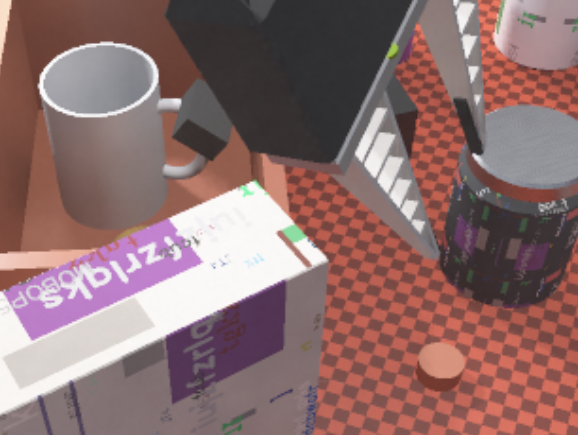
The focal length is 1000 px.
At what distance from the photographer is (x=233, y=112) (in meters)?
0.24

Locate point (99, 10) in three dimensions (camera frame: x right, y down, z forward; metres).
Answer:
(-0.147, -0.160, 0.774)

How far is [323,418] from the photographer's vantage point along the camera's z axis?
631 mm

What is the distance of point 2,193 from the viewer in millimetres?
669

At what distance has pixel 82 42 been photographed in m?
0.79

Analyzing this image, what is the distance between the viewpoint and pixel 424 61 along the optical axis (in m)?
0.89

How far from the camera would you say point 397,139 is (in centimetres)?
28.8

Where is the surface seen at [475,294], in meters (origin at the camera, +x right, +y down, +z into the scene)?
(0.124, 0.052, 0.692)

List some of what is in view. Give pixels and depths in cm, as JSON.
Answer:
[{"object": "box", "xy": [152, 396], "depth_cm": 42.5}, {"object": "cap", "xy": [439, 367], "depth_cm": 64.4}]

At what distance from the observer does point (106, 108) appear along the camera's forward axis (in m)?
0.76

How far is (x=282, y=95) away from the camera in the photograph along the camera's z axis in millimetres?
225
